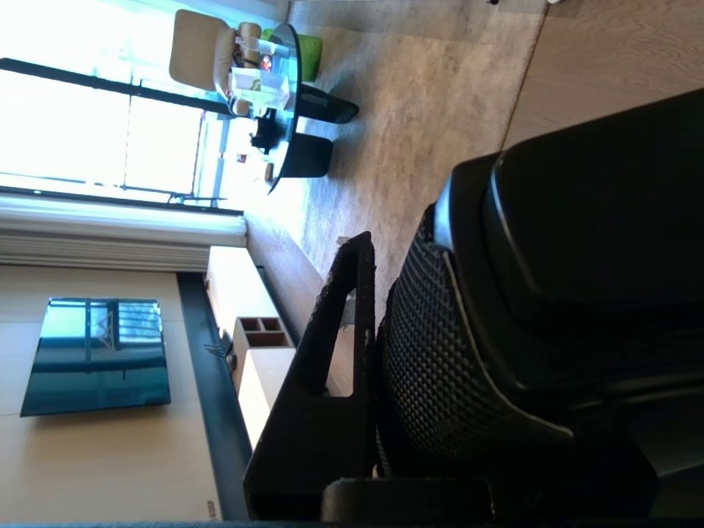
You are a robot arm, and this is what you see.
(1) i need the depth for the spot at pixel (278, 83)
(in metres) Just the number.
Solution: 2.46
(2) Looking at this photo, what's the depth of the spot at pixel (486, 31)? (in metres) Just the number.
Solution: 1.73
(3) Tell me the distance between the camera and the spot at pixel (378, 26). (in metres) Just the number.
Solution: 2.51
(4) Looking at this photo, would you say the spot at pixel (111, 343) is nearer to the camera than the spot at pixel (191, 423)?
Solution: no
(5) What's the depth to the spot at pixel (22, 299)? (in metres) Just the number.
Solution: 3.66
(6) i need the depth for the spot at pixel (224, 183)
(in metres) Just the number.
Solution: 5.01
